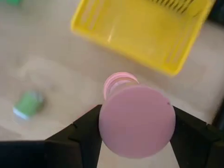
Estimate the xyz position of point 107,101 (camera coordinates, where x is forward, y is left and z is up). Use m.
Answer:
(0.082, 0.002, -0.010)

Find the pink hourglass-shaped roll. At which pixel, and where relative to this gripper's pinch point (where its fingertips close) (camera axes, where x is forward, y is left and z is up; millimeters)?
(137, 118), offset (-26, 2, 1)

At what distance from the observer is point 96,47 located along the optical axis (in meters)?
0.242

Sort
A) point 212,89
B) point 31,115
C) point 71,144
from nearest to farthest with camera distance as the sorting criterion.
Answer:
point 71,144
point 212,89
point 31,115

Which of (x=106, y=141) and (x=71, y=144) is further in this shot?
(x=106, y=141)

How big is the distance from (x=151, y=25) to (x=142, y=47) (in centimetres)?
3.6

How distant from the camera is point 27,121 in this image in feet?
0.847

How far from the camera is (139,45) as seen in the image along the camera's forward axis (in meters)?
0.238

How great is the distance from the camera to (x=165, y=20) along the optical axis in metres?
0.233

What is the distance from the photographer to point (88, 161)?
0.070 m

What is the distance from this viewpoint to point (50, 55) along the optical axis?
249 mm

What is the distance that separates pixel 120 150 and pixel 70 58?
0.635ft

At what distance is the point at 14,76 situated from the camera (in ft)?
0.838

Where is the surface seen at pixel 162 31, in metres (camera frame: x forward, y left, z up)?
(0.234, -0.079, 0.083)

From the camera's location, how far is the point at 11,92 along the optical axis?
10.14 inches

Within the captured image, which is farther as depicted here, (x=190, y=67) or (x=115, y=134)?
(x=190, y=67)

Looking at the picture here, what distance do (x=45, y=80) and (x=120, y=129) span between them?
0.206m

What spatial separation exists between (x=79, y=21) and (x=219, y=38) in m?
0.212
